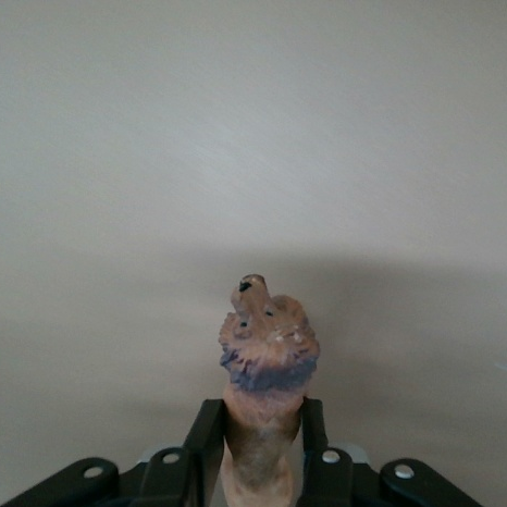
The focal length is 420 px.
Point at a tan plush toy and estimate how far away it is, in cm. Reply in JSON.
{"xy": [268, 342], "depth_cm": 13.6}
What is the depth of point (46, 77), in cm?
24.2
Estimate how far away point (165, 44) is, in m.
0.237
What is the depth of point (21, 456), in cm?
27.4
